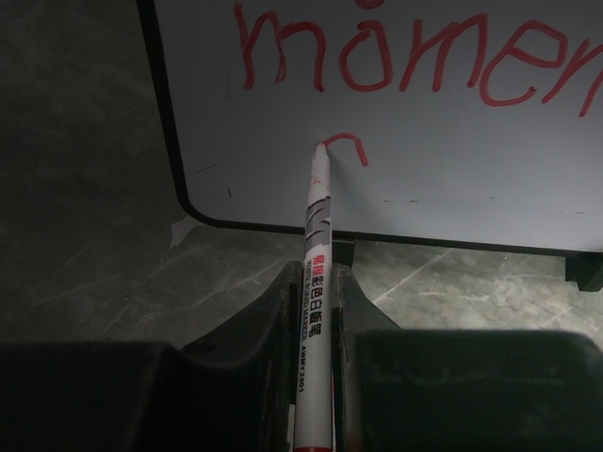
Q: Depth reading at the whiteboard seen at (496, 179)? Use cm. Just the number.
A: 18.8
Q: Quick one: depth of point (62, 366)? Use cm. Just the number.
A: 3.7
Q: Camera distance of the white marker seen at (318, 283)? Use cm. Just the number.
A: 13.4
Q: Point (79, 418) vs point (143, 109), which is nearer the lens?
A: point (79, 418)
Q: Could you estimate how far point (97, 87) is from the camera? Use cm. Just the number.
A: 25.6
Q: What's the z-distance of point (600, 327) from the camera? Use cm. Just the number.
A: 25.1
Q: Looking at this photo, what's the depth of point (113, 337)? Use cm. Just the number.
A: 23.9
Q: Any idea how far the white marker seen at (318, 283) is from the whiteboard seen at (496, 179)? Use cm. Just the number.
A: 11.1
